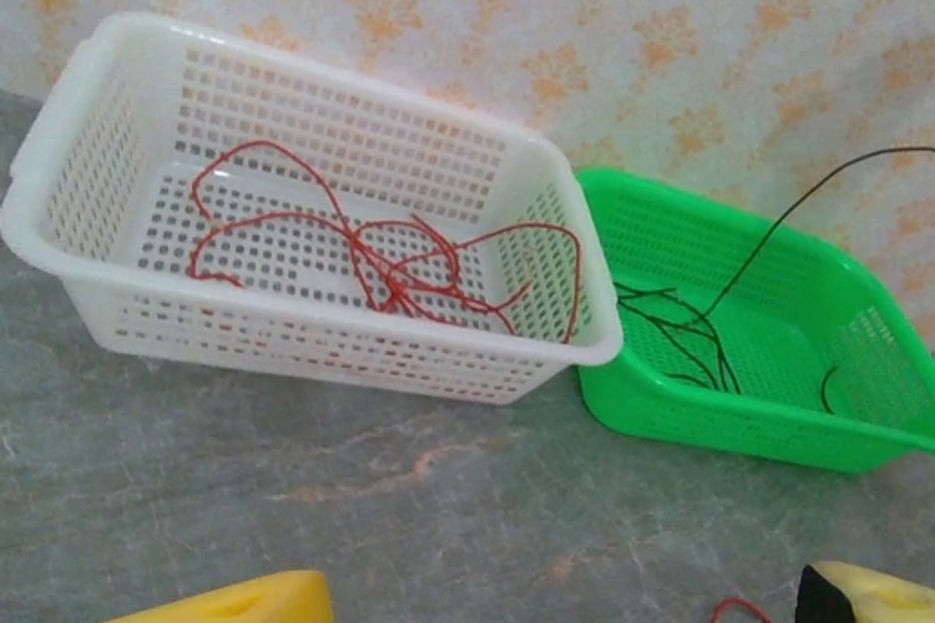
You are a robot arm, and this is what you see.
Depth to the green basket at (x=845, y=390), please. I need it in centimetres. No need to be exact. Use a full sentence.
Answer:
The green basket at (x=845, y=390) has a depth from the camera of 73 cm.
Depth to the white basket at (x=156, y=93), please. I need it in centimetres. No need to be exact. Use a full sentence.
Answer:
The white basket at (x=156, y=93) has a depth from the camera of 51 cm.
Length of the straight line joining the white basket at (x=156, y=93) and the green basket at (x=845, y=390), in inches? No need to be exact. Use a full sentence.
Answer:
The distance of the white basket at (x=156, y=93) from the green basket at (x=845, y=390) is about 26 in.
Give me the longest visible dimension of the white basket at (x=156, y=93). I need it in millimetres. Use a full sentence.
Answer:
The length of the white basket at (x=156, y=93) is about 352 mm.
